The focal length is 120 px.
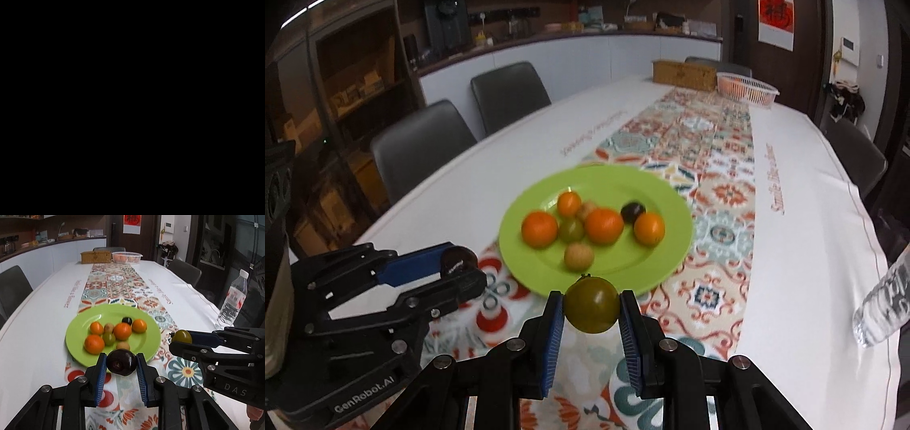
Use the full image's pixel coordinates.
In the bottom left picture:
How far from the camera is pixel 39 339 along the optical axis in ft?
0.81

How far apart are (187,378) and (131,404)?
0.403 ft

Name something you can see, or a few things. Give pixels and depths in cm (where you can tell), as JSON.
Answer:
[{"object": "patterned floral table runner", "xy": [187, 372], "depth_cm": 22.5}, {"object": "round lime-green plate", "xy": [151, 341], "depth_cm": 26.5}, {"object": "clear plastic water bottle", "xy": [232, 303]}, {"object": "green fruit", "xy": [109, 338], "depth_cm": 24.7}, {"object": "tan woven box", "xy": [96, 257], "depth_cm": 87.5}, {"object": "white mesh basket", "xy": [127, 257]}]

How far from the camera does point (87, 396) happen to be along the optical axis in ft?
0.21

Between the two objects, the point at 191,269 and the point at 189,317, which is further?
the point at 191,269

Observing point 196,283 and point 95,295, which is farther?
point 196,283

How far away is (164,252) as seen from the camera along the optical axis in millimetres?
1906

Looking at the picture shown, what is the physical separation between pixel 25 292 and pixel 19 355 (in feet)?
2.95

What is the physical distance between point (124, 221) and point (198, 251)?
1.40 meters

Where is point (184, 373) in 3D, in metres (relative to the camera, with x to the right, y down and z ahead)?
(0.109, 0.103, 0.224)

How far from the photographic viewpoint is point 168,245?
1.78m

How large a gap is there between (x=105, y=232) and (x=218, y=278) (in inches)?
89.82

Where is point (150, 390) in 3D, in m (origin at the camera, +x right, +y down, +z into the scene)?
(0.013, 0.045, 0.072)

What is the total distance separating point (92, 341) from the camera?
0.726 ft

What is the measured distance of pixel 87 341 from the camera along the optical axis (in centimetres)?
22.0

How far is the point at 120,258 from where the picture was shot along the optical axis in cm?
90.2

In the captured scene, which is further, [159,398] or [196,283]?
[196,283]

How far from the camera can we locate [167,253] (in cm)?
185.4
